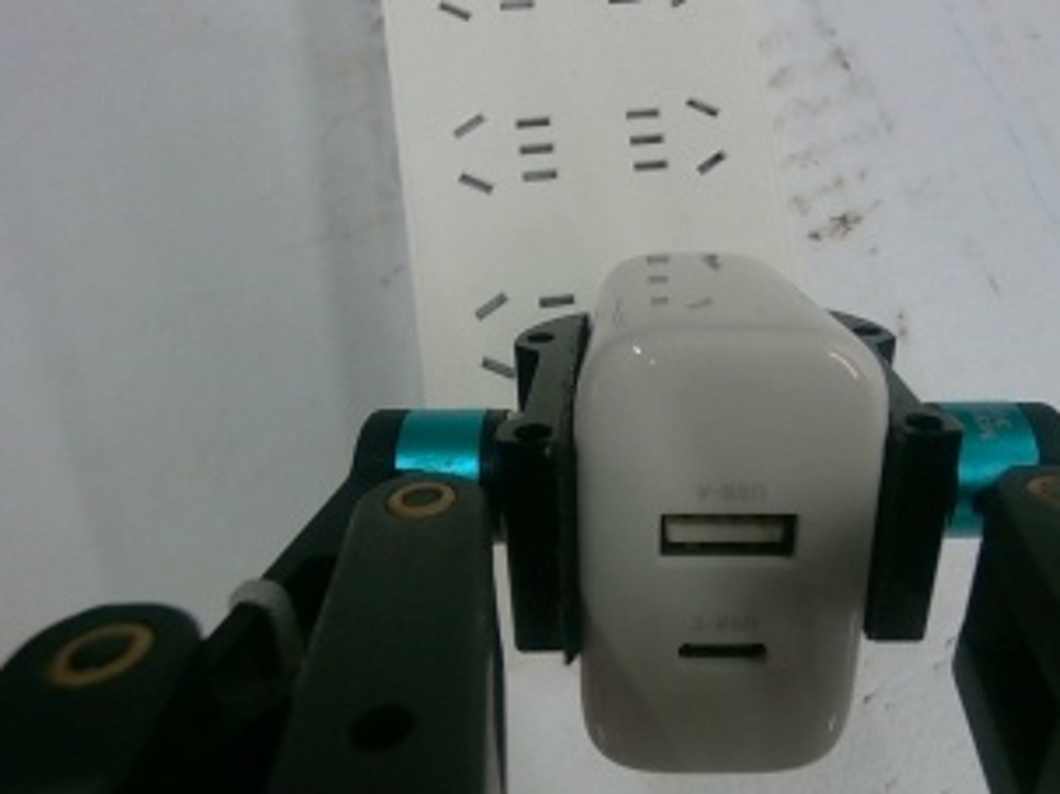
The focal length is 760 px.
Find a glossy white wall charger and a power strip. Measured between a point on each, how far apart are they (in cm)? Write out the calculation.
Glossy white wall charger: pixel (732, 400), depth ≈ 8.2 cm
Power strip: pixel (582, 117), depth ≈ 17.2 cm
Difference in the image plane ≈ 7.0 cm
Depth difference = 17.2 - 8.2 = 9.0 cm
Distance = √(difference in the image plane² + depth difference²) = √(7.0² + 9.0²) = 11.4 cm
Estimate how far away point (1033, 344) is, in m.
0.210
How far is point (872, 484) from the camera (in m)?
0.085
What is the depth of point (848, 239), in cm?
20.8
